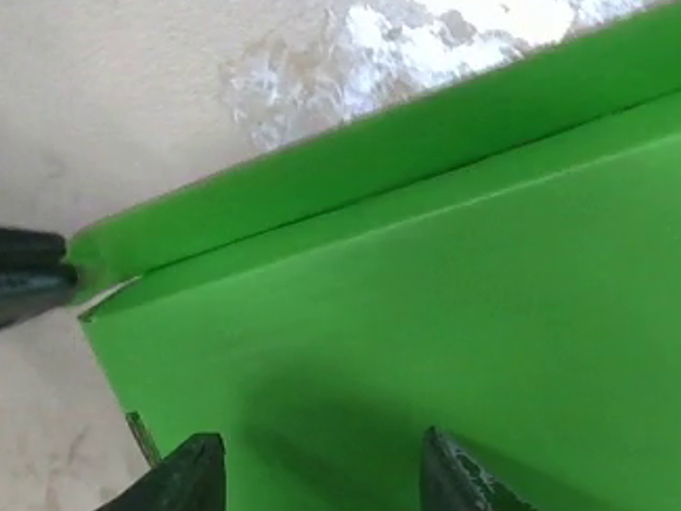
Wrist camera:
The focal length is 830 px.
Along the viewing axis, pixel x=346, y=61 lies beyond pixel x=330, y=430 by 3 centimetres.
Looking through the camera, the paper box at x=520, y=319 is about 14 centimetres away.
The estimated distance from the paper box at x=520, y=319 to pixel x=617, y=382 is 2 centimetres.
